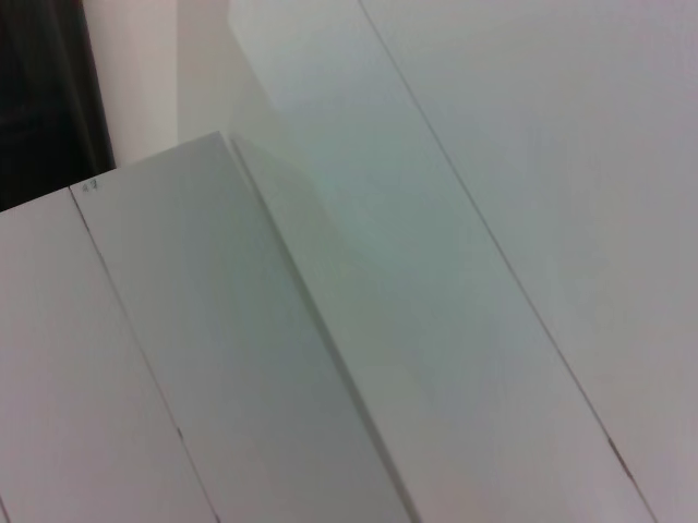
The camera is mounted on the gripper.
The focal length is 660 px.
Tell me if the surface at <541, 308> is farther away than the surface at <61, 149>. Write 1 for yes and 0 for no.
0

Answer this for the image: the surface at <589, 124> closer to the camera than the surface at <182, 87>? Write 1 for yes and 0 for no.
1

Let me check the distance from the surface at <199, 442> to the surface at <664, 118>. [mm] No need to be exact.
Estimated: 1209 mm.

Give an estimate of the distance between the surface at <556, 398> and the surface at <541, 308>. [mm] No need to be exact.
Best guess: 118 mm.

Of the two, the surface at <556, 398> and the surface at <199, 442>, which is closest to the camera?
Should be the surface at <556, 398>.

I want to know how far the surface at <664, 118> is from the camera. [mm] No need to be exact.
About 495 mm from the camera.

